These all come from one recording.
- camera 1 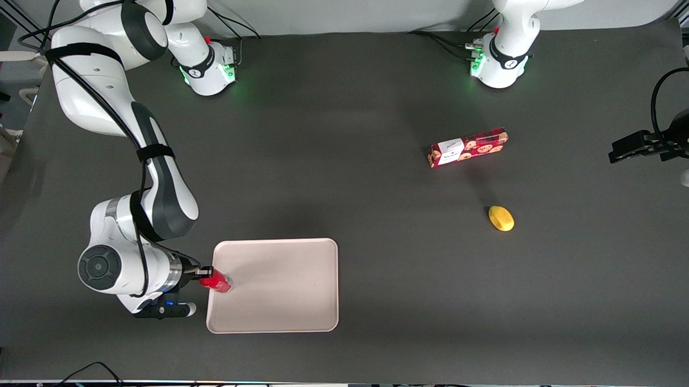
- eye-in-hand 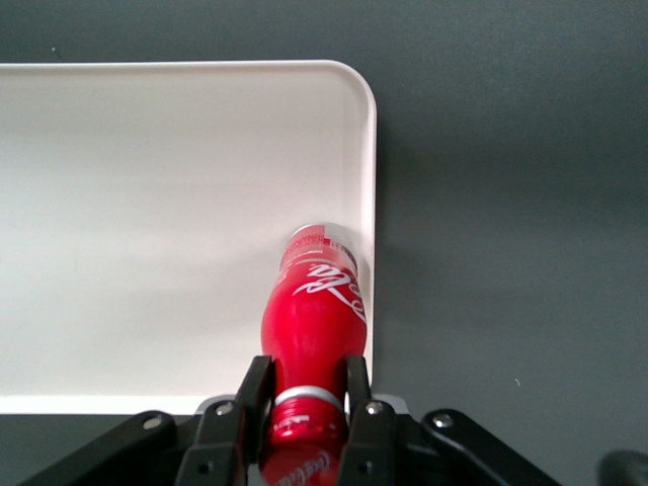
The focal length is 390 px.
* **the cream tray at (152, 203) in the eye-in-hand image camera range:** 29.0 cm
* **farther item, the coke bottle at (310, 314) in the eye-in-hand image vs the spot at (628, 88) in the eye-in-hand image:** the spot at (628, 88) in the eye-in-hand image
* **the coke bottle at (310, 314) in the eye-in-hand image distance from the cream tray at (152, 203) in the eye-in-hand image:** 18.8 cm
